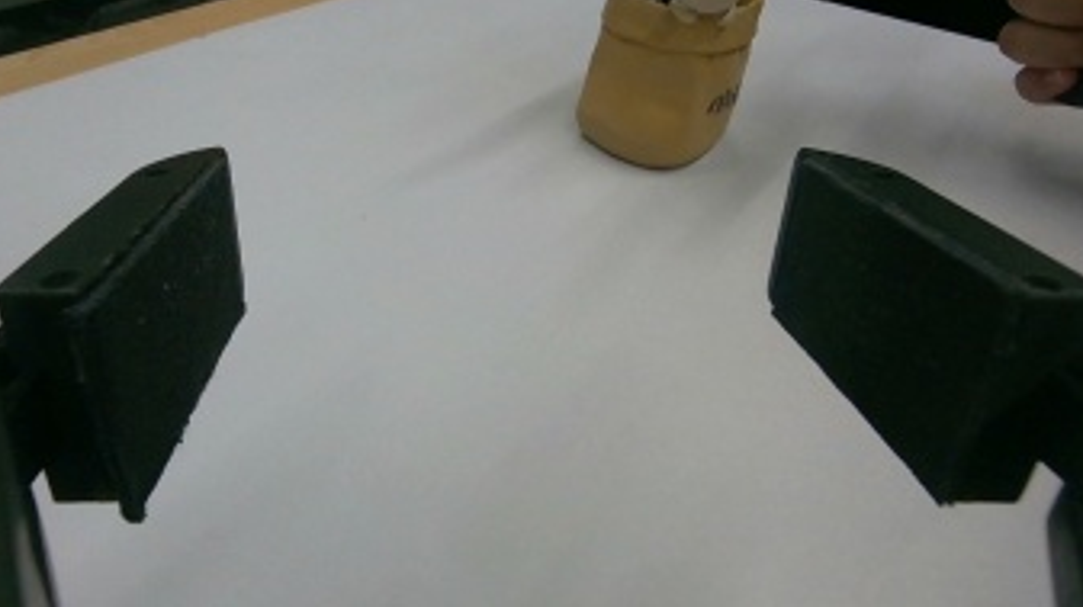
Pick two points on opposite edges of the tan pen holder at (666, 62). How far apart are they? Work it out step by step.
Actual span ≈ 6.9 cm
Edge pixels: (596, 46), (739, 84)
Span in pixels = √((739 - 596)² + (84 - 46)²) = 148 px
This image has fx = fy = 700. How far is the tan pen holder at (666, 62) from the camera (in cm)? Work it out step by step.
Depth = focal length · actual span / span in pixels = 700 · 6.9 / 148 = 32.6 cm
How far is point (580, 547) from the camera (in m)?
0.187
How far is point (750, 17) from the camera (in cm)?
31.3
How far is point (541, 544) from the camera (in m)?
0.188
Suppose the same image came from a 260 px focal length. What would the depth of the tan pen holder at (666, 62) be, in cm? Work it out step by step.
Depth = focal length · actual span / span in pixels = 260 · 6.9 / 148 = 12.1 cm
